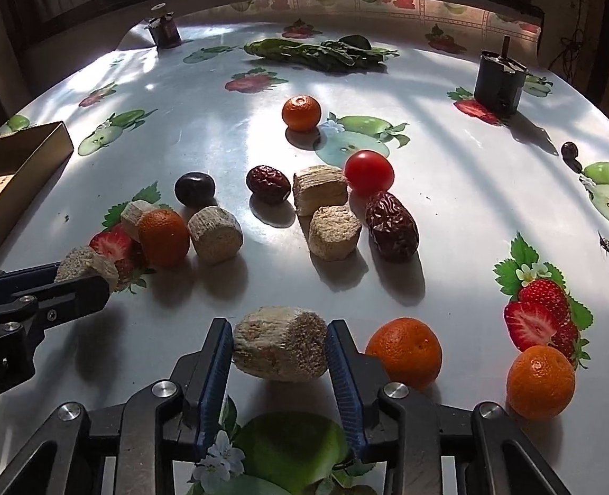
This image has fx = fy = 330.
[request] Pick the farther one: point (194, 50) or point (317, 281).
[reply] point (194, 50)
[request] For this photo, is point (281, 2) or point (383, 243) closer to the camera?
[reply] point (383, 243)
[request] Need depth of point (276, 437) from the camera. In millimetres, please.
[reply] ~121mm
